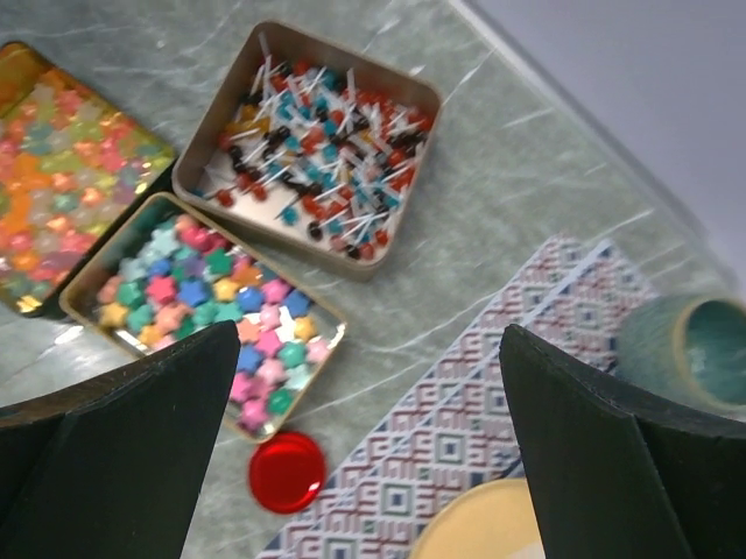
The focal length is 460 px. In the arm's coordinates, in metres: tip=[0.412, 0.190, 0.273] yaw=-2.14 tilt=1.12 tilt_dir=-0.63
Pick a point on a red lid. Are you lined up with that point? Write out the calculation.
Red lid: at (286, 466)
Spot straight below the gripper: (342, 368)
Error right in the image ≈ -0.045 m
Error up in the image ≈ -0.078 m
Image right, in the arm's axes = (cos(yaw), sin(yaw)) = (cos(-2.14), sin(-2.14)) = (-0.539, -0.842)
Image up, in the arm's axes = (-sin(yaw), cos(yaw)) = (0.842, -0.539)
Move = error right × image right + error up × image up = -0.045 × (-0.539, -0.842) + (-0.078) × (0.842, -0.539) = (-0.041, 0.080) m
New position = tip + move = (0.412, 0.190) + (-0.041, 0.080) = (0.371, 0.270) m
Length of the move = √((-0.041)² + 0.080²) = 0.090 m
Lined up (within 0.02 m)? 0.090 ≥ 0.02, so no
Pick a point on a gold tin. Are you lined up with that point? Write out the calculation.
Gold tin: at (330, 52)
Spot straight below the gripper: (342, 368)
Error right in the image ≈ -0.020 m
Error up in the image ≈ 0.283 m
Image right, in the arm's axes = (cos(yaw), sin(yaw)) = (cos(-2.14), sin(-2.14)) = (-0.539, -0.842)
Image up, in the arm's axes = (-sin(yaw), cos(yaw)) = (0.842, -0.539)
Move = error right × image right + error up × image up = -0.020 × (-0.539, -0.842) + 0.283 × (0.842, -0.539) = (0.249, -0.136) m
New position = tip + move = (0.412, 0.190) + (0.249, -0.136) = (0.661, 0.054) m
Length of the move = √(0.249² + (-0.136)²) = 0.284 m
Lined up (within 0.02 m)? 0.284 ≥ 0.02, so no
